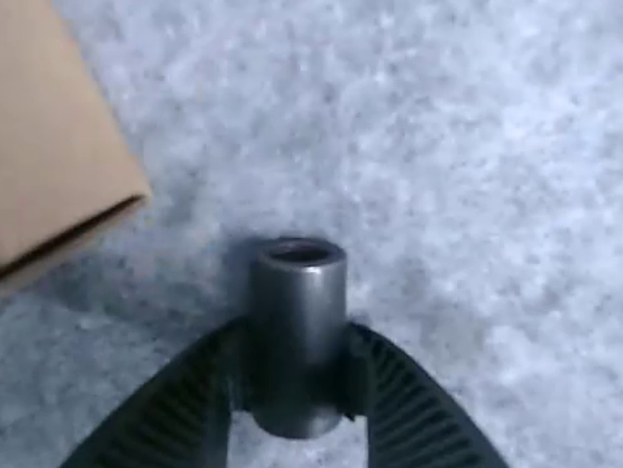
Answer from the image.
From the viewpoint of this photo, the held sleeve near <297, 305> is 4 in away.
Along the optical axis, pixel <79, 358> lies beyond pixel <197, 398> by 1 in.
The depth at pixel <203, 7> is 4 in.
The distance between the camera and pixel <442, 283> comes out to 4 in.
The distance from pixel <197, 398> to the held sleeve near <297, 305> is 1 in.
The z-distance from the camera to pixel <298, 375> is 4 in.
